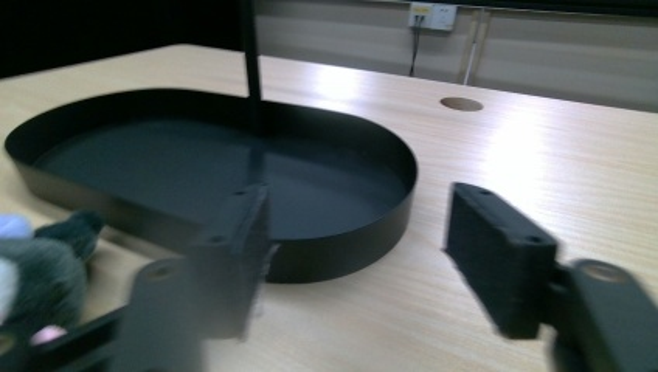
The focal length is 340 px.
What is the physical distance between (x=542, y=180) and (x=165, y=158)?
293 millimetres

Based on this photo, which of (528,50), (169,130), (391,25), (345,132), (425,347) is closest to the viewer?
(425,347)

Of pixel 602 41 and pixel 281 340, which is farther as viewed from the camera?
pixel 602 41

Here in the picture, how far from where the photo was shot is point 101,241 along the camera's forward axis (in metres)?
0.19

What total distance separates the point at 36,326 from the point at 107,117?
249 millimetres

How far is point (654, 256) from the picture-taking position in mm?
185

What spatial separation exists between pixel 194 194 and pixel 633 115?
467 millimetres

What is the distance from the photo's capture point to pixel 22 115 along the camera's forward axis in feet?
1.12

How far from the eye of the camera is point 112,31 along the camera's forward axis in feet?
2.87

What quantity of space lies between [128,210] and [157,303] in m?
0.14

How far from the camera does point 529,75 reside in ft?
3.90

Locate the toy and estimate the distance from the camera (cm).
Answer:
(48, 264), 12.4 cm

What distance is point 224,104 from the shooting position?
12.19 inches

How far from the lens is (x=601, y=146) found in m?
0.31

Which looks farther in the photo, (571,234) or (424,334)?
(571,234)

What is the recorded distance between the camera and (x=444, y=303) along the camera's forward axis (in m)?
0.16

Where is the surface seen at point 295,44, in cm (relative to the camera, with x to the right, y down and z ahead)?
(-15.0, -65.0, 154.5)

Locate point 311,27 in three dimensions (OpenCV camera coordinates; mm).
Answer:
(-76, -697, 1477)
